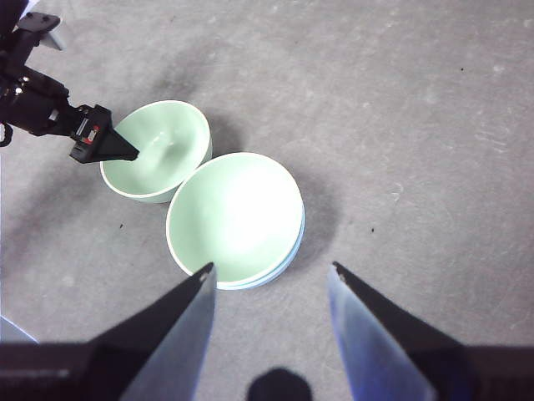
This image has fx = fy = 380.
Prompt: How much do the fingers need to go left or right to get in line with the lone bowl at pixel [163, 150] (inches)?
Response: 5.8 in to the left.

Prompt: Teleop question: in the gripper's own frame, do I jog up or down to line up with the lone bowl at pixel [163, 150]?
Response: Down.

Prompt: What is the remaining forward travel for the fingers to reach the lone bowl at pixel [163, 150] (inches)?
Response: Approx. 14.9 in.

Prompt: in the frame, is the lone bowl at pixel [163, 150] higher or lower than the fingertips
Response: Higher.

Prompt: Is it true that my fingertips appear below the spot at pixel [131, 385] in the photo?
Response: No.

